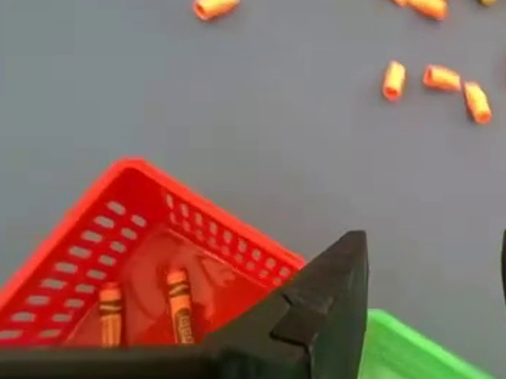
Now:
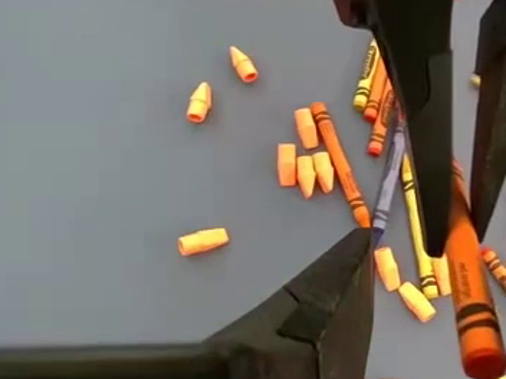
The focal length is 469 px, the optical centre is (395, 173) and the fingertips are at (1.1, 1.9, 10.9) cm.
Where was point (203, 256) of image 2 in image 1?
[219, 19]
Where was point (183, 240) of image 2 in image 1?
[200, 2]
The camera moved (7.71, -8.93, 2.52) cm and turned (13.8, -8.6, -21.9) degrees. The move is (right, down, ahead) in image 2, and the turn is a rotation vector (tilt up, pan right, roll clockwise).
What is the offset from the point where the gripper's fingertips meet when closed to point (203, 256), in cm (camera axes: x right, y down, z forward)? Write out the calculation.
Same point in image 1: (219, 19)
Lens distortion: small
Corrected for the turn = (219, 19) rotated by (-13.8, 8.6, 21.9) degrees = (345, 102)
Shift in y = 102 − 256 = -154 px
Pixels from centre = 102 − 173 = -71 px
Depth = (focal length × move down − pixels from centre × move ahead) ÷ shift = (469 × (-8.93) − (-71) × 2.52) ÷ (-154) = (-4188.17 − (-178.92)) ÷ (-154) = -4009.25 ÷ (-154) = 26.0 cm
Right of the camera = (x − centre x) × depth ÷ focal length = (203 − 395) × 26.0 ÷ 469 = -10.6 cm
Down from the camera = (y − centre y) × depth ÷ focal length = (256 − 173) × 26.0 ÷ 469 = 4.6 cm
Offset = (right, down, depth) − fingertips = (-10.6, 4.6, 26.0) − (1.1, 1.9, 10.9) = (-11.7, 2.7, 15.1) cm
Between the fingers? no
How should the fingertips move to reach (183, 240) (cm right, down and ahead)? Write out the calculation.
Same point in image 1: (200, 2)
Lens distortion: small
Corrected for the turn = (200, 2) rotated by (-13.8, 8.6, 21.9) degrees = (335, 83)
Shift in y = 83 − 240 = -157 px
Pixels from centre = 83 − 173 = -90 px
Depth = (focal length × move down − pixels from centre × move ahead) ÷ shift = (469 × (-8.93) − (-90) × 2.52) ÷ (-157) = (-4188.17 − (-226.8)) ÷ (-157) = -3961.37 ÷ (-157) = 25.2 cm
Right of the camera = (x − centre x) × depth ÷ focal length = (183 − 395) × 25.2 ÷ 469 = -11.4 cm
Down from the camera = (y − centre y) × depth ÷ focal length = (240 − 173) × 25.2 ÷ 469 = 3.6 cm
Offset = (right, down, depth) − fingertips = (-11.4, 3.6, 25.2) − (1.1, 1.9, 10.9) = (-12.5, 1.7, 14.3) cm
Between the fingers? no
